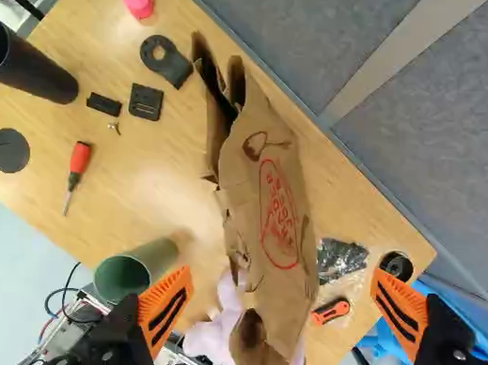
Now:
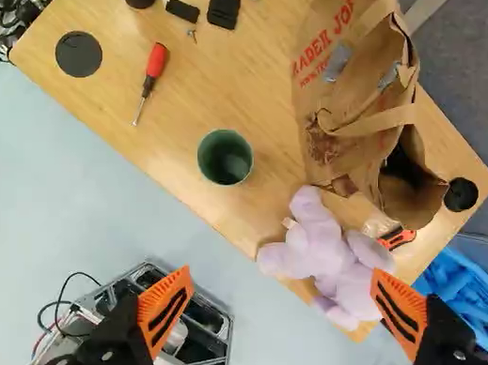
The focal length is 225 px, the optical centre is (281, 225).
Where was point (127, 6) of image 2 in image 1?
[51, 102]
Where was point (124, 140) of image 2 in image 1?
[55, 229]
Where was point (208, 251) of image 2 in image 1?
hidden
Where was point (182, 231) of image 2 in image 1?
hidden
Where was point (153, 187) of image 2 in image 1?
hidden
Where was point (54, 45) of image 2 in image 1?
out of view
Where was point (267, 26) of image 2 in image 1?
[192, 116]
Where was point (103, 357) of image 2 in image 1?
on the gripper
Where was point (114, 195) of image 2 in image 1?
hidden
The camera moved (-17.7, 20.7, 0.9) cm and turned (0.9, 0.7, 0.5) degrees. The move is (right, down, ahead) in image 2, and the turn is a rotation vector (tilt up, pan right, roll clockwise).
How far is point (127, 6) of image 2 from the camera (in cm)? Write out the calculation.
In image 1: (51, 102)
Lens distortion: too large to triangulate
Depth by eye ≈ 45.3 cm
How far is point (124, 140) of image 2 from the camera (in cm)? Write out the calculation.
In image 1: (55, 229)
Lens distortion: small
Corrected for the turn = (55, 229) rotated by (-0.9, -0.7, -0.5) degrees = (49, 235)
Disparity in y = 235 − 140 = 95 px
Pixels from centre = 235 − 225 = 10 px
Depth = (focal length × move down − pixels from centre × move ahead) ÷ disparity = (225 × 20.7 − 10 × 0.9) ÷ 95 = (4657.5 − 9) ÷ 95 = 4648.5 ÷ 95 = 48.9 cm
